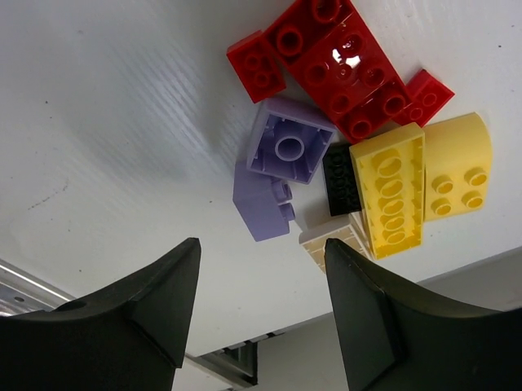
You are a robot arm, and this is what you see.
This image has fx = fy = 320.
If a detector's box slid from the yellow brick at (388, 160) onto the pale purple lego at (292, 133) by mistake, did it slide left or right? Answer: left
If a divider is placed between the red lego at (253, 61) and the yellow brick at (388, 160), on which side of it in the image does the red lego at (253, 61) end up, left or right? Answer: left
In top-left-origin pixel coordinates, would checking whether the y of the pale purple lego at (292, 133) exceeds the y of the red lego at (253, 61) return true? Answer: yes
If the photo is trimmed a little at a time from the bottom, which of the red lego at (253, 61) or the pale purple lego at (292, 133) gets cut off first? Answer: the pale purple lego
